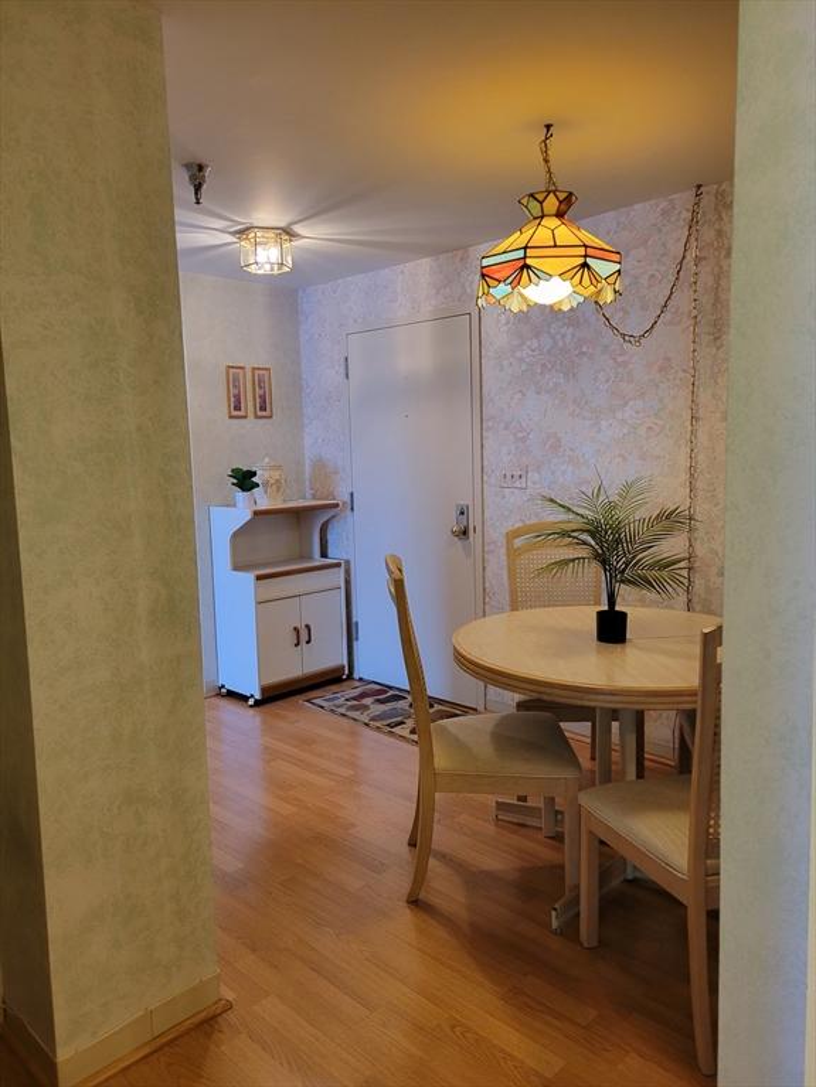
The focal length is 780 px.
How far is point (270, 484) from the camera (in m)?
4.480
